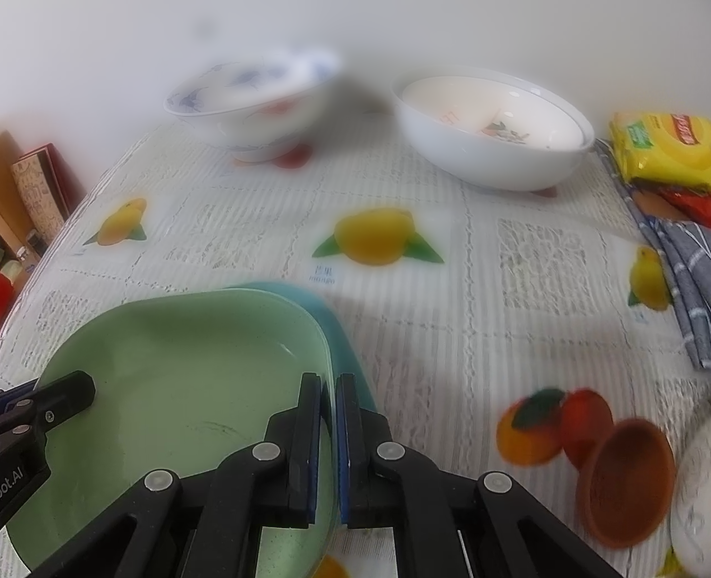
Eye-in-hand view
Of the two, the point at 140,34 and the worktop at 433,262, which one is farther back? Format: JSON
{"result": "point at 140,34"}
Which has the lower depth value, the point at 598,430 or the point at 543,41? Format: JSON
{"result": "point at 598,430"}
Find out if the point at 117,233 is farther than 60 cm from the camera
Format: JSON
{"result": false}
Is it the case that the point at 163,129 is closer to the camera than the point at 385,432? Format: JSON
{"result": false}
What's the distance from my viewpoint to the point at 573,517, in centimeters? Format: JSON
{"result_cm": 12.8}
